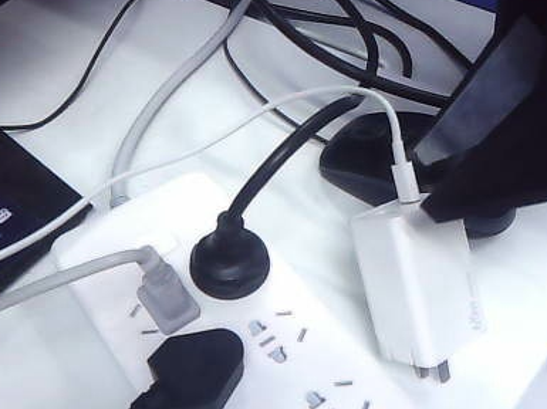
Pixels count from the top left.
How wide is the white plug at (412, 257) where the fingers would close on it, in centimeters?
Best guess: 4.9 cm.
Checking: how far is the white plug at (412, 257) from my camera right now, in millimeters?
Approximately 286 mm.
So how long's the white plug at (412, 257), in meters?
It's about 0.086 m long.
